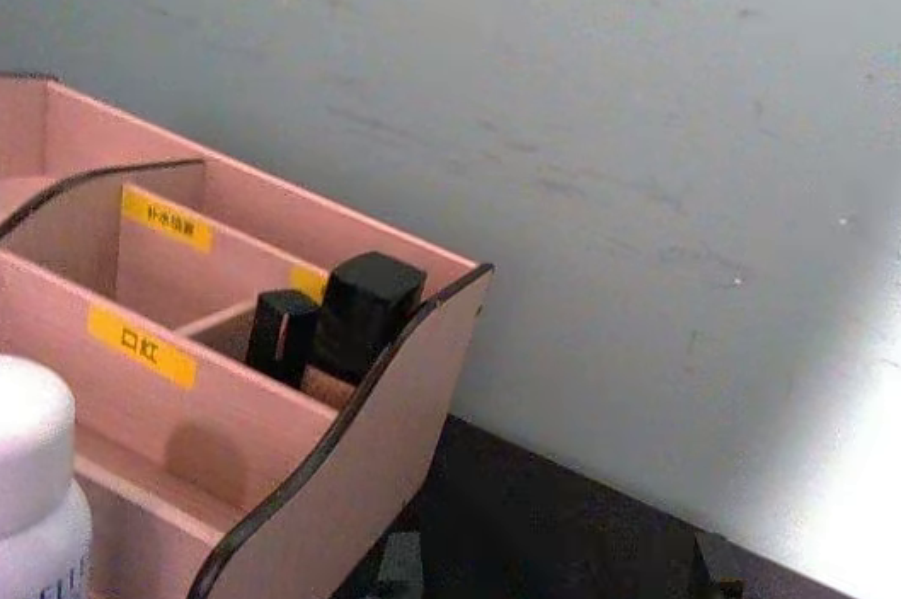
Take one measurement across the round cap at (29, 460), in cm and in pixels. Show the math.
True size ≈ 3.5 cm
Edge pixels: (29, 361), (29, 524)
Apparent size = 524 - 361 = 163 px
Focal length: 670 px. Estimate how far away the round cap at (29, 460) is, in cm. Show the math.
Distance = focal length · true size / apparent size = 670 · 3.5 / 163 = 14.4 cm
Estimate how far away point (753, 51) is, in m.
0.347
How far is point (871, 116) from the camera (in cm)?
34.2
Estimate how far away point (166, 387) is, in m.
0.256
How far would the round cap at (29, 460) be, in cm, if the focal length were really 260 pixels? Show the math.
Distance = focal length · true size / apparent size = 260 · 3.5 / 163 = 5.6 cm
